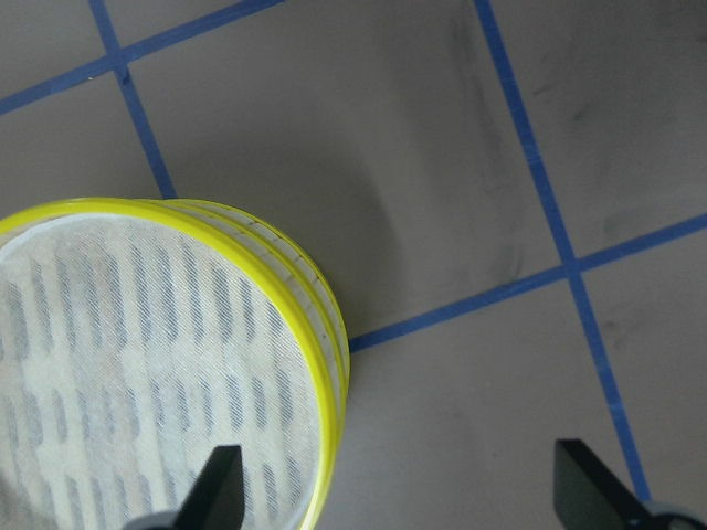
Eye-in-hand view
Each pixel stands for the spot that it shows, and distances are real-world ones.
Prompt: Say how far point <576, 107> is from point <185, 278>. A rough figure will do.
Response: 0.27 metres

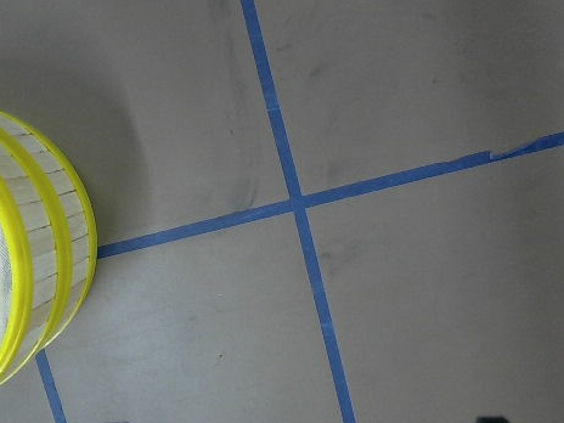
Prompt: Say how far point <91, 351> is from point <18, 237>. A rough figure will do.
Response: 0.17 metres

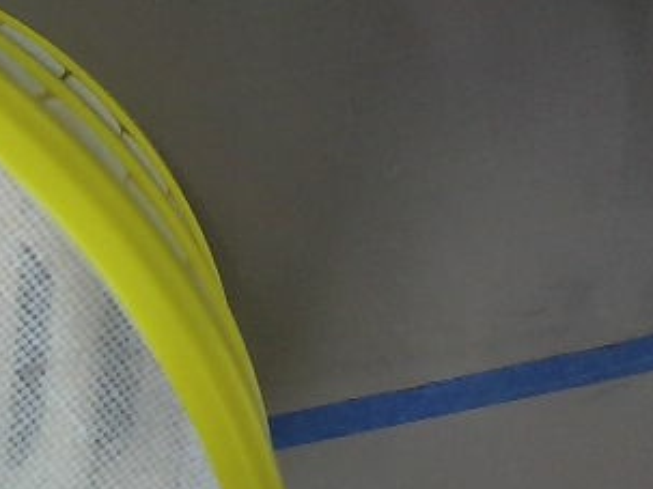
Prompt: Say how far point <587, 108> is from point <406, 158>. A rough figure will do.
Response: 0.05 metres

